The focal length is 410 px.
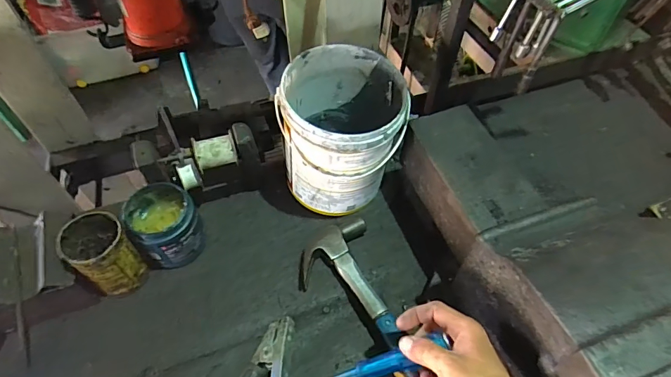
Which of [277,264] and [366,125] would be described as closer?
[277,264]

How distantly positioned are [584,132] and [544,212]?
43.0 centimetres

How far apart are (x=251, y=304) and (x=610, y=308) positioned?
0.433 metres

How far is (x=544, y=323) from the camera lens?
335mm

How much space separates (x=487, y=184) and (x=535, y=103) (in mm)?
435

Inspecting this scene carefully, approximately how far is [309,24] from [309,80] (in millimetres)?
457

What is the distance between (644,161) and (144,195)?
83.1 centimetres

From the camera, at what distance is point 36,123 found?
97.0cm

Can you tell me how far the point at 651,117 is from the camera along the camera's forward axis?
811 millimetres

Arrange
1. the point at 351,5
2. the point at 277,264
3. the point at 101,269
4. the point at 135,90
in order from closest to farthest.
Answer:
the point at 101,269, the point at 277,264, the point at 351,5, the point at 135,90

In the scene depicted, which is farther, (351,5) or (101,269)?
(351,5)

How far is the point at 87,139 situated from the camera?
1.073m

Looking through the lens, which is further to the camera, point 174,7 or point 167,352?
point 174,7

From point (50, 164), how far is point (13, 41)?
31.6 centimetres

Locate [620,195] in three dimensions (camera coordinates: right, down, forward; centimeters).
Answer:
(47.7, 1.2, 69.0)

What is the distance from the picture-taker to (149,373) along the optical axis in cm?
53.5

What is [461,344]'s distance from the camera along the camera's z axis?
0.398 m

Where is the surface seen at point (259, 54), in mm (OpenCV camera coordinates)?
(-314, -551, 1691)

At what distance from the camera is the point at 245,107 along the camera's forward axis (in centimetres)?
96.7

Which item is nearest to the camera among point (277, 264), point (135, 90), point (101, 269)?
point (101, 269)

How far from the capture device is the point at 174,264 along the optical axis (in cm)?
60.9

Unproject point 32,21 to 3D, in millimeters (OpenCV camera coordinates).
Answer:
(-1518, -835, 2057)

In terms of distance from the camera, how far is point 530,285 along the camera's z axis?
350 millimetres
